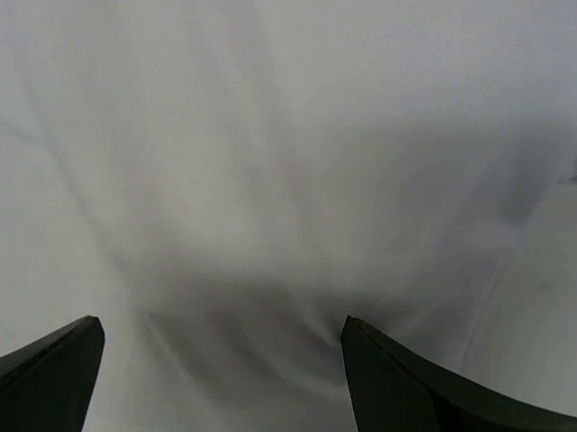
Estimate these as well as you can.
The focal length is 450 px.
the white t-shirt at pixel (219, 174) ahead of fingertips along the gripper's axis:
38 mm.
